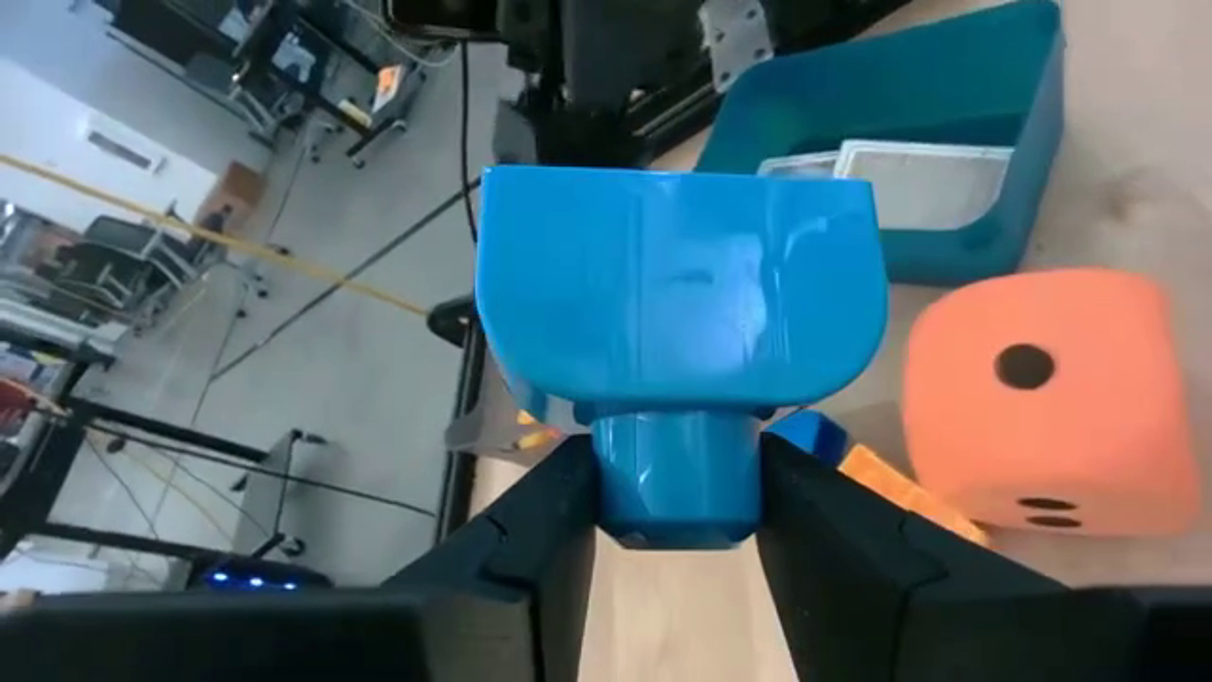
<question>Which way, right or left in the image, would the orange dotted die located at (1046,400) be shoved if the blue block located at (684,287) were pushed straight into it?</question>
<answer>right</answer>
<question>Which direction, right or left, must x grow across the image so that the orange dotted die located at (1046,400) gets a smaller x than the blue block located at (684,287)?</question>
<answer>left</answer>
